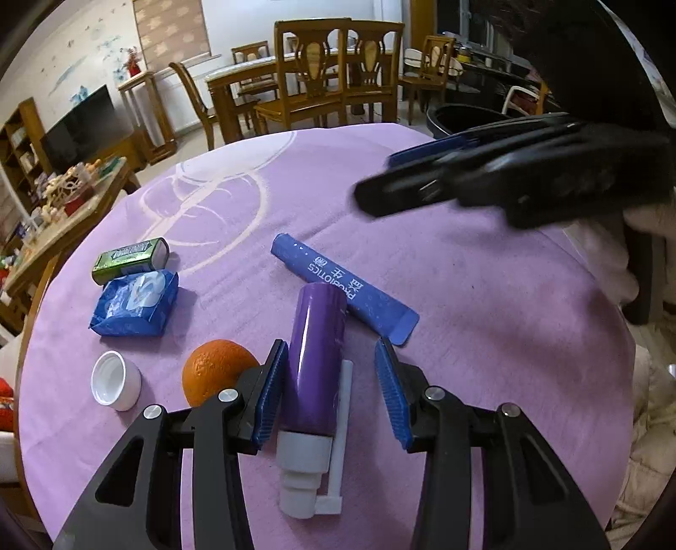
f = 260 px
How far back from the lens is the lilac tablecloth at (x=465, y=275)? About 14.3 centimeters
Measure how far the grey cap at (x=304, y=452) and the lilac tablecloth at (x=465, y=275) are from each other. About 12.8 centimeters
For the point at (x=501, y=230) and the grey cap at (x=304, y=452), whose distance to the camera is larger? The point at (x=501, y=230)
